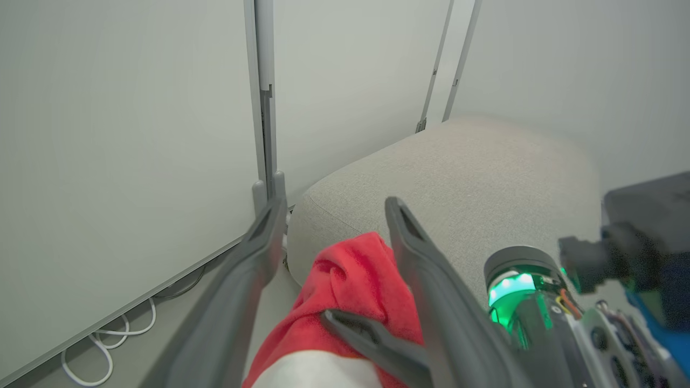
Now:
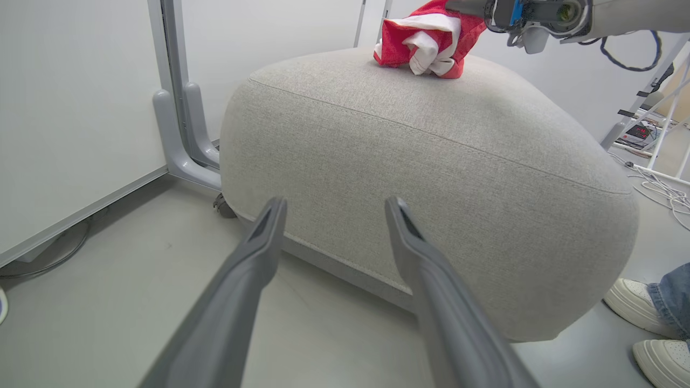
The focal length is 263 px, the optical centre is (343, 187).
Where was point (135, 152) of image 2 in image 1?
[238, 221]
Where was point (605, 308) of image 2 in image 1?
out of view
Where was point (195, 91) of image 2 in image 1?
[281, 177]
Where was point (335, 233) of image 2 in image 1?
hidden
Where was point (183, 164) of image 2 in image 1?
hidden
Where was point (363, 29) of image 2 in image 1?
[433, 95]
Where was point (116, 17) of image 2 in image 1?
[235, 144]
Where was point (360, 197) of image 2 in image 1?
hidden
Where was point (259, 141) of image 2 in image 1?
[308, 241]
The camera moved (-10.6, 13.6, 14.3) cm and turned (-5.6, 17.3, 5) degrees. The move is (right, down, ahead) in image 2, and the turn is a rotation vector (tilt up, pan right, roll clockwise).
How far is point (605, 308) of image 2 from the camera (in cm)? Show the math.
In image 1: out of view, so can't triangulate
Depth ≈ 54.8 cm
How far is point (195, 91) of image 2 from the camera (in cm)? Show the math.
In image 1: (281, 177)
Lens distortion: small
With the camera's turn undone = (281, 177) rotated by (5.6, -17.3, -5) degrees = (185, 158)
Parallax in y = 158 − 91 = 67 px
Pixels from centre = 158 − 187 = -29 px
Depth = (focal length × move down − pixels from centre × move ahead) / parallax = (263 × 13.6 − (-29) × 14.3) / 67 = (3576.8 − (-414.7)) / 67 = 3991.5 / 67 = 59.6 cm
